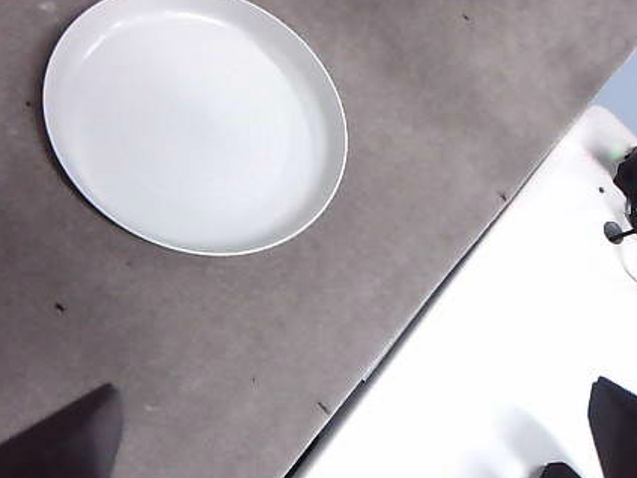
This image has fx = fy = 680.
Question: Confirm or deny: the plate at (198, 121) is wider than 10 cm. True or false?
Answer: true

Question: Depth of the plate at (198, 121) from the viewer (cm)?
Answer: 43.7

